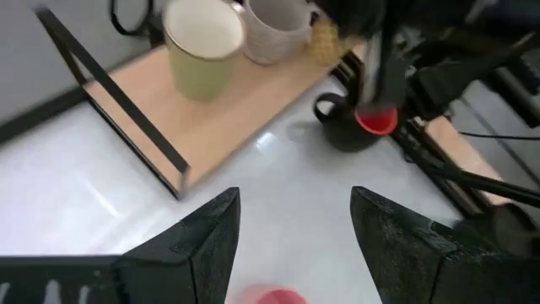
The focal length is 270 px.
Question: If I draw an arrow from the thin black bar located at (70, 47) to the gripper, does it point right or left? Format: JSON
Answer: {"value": "right"}

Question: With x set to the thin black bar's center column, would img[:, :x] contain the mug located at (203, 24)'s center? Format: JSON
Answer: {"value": "no"}

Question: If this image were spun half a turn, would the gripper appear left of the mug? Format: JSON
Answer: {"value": "yes"}

